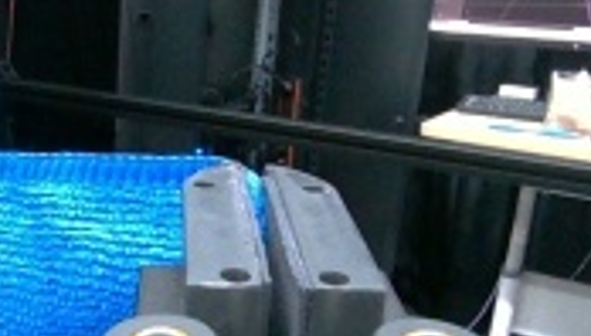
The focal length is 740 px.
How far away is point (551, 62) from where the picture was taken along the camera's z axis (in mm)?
1871

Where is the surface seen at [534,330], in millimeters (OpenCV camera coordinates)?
(507, 353, 1657)

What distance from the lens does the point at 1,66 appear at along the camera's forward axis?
1.482 metres

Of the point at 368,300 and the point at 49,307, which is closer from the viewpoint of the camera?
the point at 368,300

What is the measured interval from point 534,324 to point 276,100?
92.2 centimetres

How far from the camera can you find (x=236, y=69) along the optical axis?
216.4 cm

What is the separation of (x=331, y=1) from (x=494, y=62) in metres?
0.447

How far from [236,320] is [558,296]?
1658 mm

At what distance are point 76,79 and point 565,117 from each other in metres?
0.958

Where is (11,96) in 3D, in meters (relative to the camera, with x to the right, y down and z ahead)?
(-0.589, -0.149, 1.476)

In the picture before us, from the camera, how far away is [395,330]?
75mm

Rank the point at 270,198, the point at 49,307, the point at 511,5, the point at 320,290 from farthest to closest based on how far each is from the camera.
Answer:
the point at 511,5
the point at 49,307
the point at 270,198
the point at 320,290

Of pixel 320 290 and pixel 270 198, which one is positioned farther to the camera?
pixel 270 198

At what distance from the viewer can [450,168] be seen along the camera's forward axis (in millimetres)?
1101

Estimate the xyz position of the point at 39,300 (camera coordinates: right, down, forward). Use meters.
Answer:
(-0.045, 0.023, 0.125)

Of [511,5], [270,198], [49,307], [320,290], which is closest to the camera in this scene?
[320,290]

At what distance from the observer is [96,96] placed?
4.534 feet

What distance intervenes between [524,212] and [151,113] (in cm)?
79.2

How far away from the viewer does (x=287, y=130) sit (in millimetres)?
1203

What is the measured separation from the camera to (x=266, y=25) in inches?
83.31

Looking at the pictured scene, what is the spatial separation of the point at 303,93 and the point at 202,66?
499mm

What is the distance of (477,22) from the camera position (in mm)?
1554
